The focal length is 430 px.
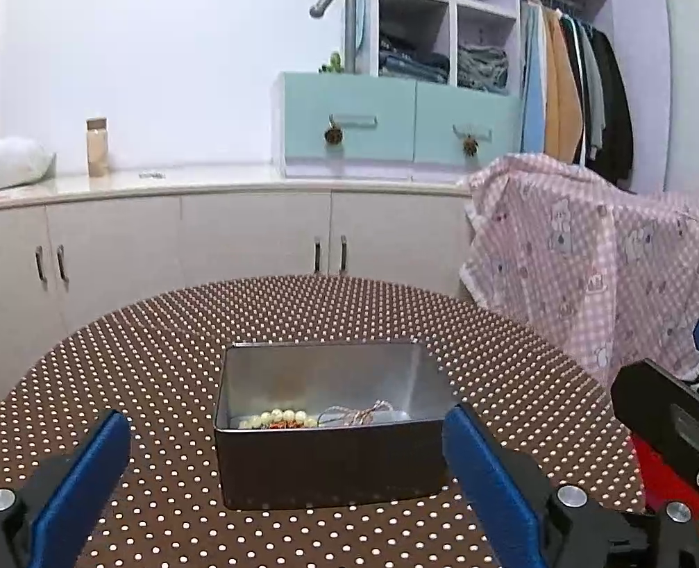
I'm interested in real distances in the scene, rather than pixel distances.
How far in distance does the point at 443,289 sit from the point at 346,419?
0.955 meters

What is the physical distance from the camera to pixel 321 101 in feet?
3.478

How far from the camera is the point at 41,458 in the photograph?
228mm

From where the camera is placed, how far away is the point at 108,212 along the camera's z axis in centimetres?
93.6

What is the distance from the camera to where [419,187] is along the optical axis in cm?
111.2

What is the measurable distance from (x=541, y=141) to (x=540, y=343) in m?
0.937

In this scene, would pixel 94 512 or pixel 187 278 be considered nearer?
pixel 94 512

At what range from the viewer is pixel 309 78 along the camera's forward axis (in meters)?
1.033

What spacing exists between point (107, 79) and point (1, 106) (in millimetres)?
452

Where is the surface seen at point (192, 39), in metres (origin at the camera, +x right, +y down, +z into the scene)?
(-0.495, -0.829, 1.204)

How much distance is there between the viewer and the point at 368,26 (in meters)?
1.049

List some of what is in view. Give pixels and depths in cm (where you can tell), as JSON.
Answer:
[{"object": "pink checked cloth", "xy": [603, 268], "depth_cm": 77.2}, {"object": "open metal tin", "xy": [330, 462], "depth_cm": 22.2}, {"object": "pale bead bracelet", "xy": [276, 418]}, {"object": "white bag", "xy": [9, 162], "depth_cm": 100.7}, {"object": "jar", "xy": [98, 146], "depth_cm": 115.1}]

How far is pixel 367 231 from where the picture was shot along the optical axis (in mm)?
1119

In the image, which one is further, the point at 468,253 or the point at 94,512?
the point at 468,253

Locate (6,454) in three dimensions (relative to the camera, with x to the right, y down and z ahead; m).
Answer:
(-0.246, 0.126, 0.221)

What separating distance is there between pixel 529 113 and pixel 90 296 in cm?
137.2

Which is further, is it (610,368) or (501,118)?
(501,118)

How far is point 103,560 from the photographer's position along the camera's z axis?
0.563 feet
